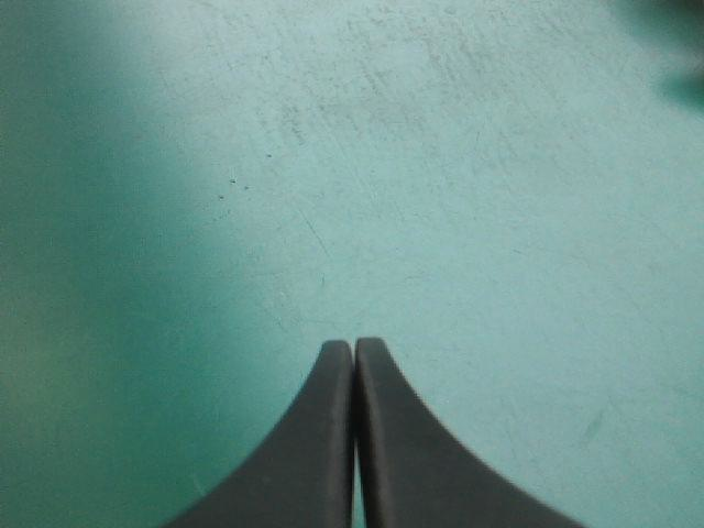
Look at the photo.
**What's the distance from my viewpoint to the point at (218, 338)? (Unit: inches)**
Estimated at 11.4 inches.

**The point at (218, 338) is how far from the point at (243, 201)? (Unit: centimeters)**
Somewhere around 8.8 centimeters.

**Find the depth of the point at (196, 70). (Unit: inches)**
Around 15.5 inches.

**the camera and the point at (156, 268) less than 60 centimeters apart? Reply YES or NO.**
YES

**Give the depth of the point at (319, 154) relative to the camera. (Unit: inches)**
About 13.9 inches.

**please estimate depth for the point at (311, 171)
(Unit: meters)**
Roughly 0.346 meters from the viewpoint.

